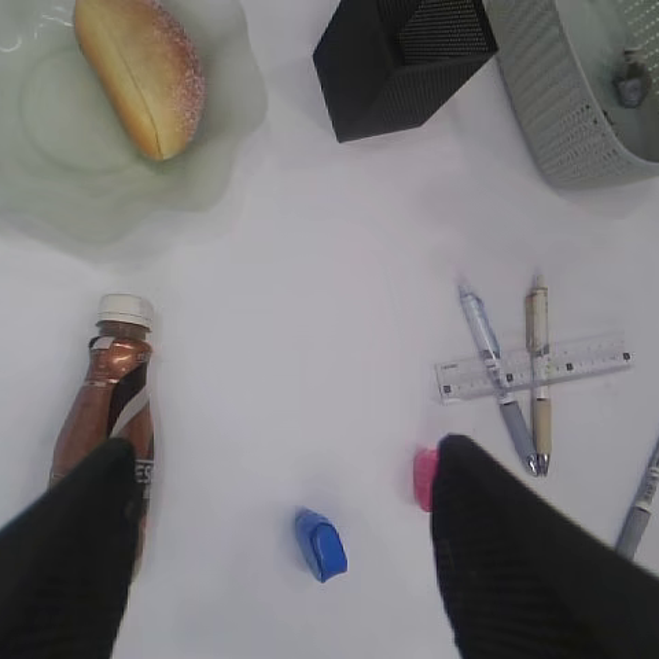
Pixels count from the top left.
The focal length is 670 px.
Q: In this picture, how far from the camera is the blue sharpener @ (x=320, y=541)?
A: 41.0 cm from the camera.
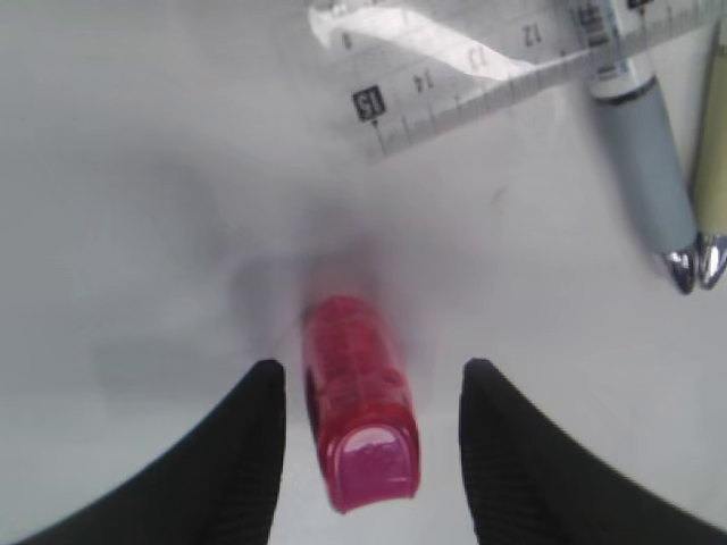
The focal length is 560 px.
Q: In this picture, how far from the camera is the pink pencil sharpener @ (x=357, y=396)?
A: 9.9 cm from the camera.
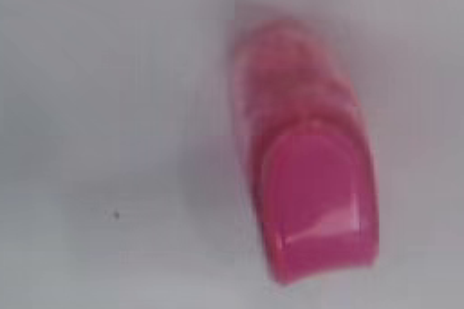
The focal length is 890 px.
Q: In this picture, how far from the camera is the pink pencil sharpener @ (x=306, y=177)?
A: 12.9 cm from the camera.
